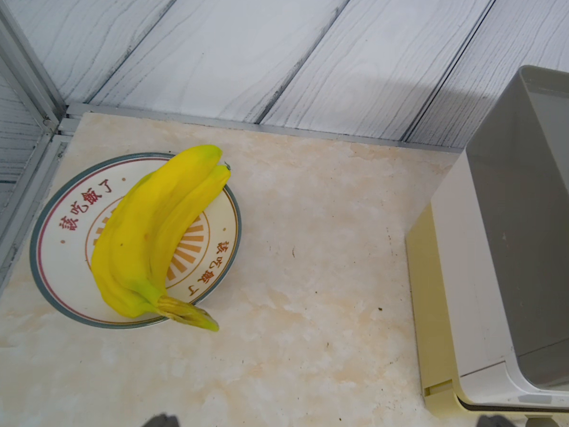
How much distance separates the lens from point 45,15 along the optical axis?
0.39m

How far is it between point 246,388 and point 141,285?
129mm

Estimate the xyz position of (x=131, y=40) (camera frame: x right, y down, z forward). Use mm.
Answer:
(-173, -185, 410)

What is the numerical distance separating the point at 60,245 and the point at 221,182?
16.9 cm

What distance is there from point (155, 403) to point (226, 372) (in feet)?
0.21

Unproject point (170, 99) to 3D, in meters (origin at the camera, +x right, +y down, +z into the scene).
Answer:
(-0.152, -0.142, 0.470)

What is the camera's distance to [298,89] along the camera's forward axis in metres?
0.45

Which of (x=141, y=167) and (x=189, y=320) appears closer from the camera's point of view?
(x=189, y=320)

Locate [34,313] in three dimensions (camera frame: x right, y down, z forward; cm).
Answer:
(-23.3, 9.0, 32.0)

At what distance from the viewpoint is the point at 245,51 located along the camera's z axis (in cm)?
41.3

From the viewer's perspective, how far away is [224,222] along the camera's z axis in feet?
1.21

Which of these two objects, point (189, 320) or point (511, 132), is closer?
point (511, 132)

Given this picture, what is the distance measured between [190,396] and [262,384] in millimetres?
64

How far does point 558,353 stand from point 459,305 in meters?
0.10

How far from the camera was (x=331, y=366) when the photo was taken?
30.7 centimetres

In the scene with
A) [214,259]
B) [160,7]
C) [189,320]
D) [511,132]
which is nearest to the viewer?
[511,132]

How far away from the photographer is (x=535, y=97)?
219mm

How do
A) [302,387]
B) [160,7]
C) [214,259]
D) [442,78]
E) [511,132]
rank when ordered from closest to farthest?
1. [511,132]
2. [302,387]
3. [214,259]
4. [160,7]
5. [442,78]

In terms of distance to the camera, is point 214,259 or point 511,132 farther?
point 214,259

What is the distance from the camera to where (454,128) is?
1.577ft

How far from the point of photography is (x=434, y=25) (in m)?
0.38

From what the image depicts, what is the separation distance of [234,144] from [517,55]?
1.248 ft

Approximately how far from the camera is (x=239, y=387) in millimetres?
294
